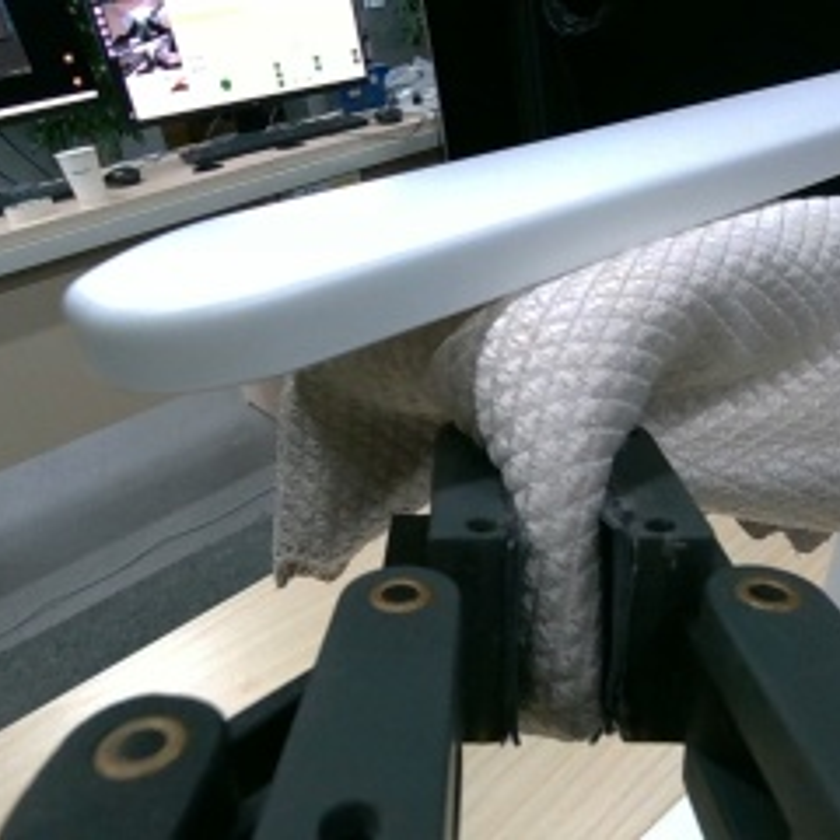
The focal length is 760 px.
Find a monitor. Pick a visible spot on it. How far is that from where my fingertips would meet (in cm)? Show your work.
Where the fingertips would meet: pixel (539, 471), depth ~ 11.4 cm
Monitor: pixel (211, 57), depth ~ 181.4 cm
Forward = object depth - fingertip depth = 181.4 - 11.4 = 170.0 cm
Right of the fingertips ~ -64.1 cm
Down from the fingertips ~ -88.1 cm
Straight-line distance = sqrt(forward**2 + right**2 + down**2) = sqrt(170.0**2 + (-64.1)**2 + (-88.1)**2) = 201.9 cm
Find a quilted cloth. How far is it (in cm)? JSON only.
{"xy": [757, 337], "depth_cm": 10.2}
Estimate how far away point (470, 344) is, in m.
0.088
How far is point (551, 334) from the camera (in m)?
0.085
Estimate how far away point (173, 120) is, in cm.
184.0
